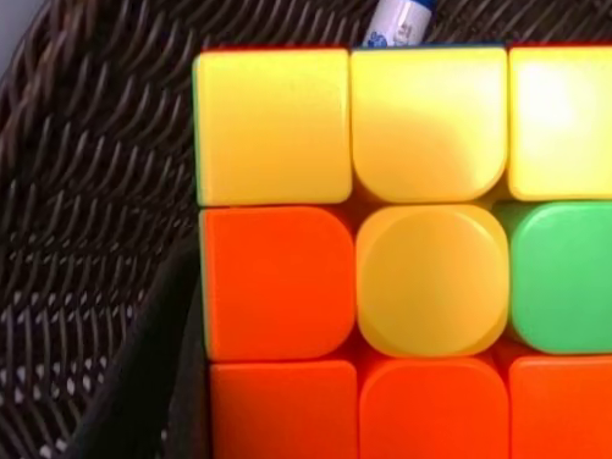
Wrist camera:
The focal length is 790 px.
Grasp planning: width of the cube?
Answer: 0.8 inches
